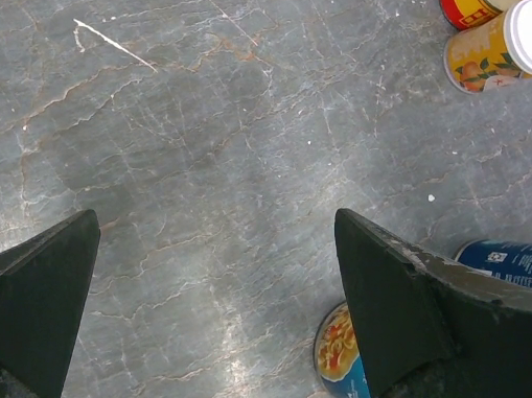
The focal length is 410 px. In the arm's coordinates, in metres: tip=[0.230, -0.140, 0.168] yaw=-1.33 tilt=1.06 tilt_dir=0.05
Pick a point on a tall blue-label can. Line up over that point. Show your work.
Tall blue-label can: at (514, 262)
Where the gripper would land: (148, 223)
Error right in the picture ≈ 0.284 m
Error up in the picture ≈ -0.035 m
Picture right, in the arm's axes = (cos(yaw), sin(yaw)) = (cos(-1.33), sin(-1.33)) = (0.238, -0.971)
Picture up, in the arm's axes = (-sin(yaw), cos(yaw)) = (0.971, 0.238)
Move = error right · picture right + error up · picture up = 0.284 · (0.238, -0.971) + (-0.035) · (0.971, 0.238) = (0.034, -0.284) m
New position = tip + move = (0.230, -0.140) + (0.034, -0.284) = (0.264, -0.424) m
Distance to move = √(0.034² + (-0.284)²) = 0.286 m
Lined up before the move (within 0.02 m)? 0.286 ≥ 0.02, so no
